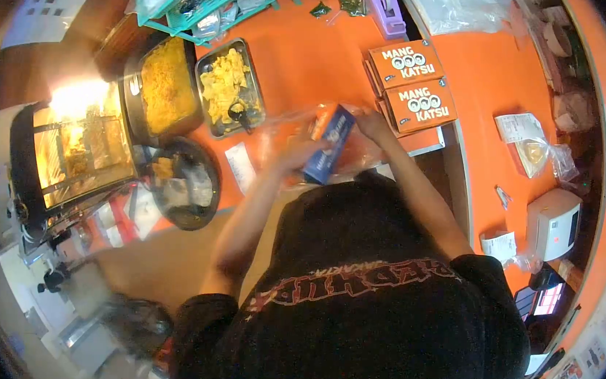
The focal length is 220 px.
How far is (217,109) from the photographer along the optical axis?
0.670 metres

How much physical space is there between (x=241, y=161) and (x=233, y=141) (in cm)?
7.6

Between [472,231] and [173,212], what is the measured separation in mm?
1079

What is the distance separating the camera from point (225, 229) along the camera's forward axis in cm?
39.3

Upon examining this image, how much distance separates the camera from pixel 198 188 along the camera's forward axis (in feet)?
2.293

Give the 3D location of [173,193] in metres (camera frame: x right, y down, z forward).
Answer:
(-0.491, 0.014, 0.748)

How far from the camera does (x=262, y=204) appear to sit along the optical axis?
410mm

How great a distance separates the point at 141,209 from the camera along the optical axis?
34.69 inches

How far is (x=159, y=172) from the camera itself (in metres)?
0.748

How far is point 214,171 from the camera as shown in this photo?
695 mm

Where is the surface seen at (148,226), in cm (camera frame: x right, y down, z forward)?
(-76.0, 17.7, 89.9)

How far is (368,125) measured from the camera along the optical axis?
0.473m

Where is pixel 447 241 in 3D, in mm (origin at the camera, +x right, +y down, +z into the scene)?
(262, 92, 337)

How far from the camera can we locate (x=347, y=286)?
23.7cm
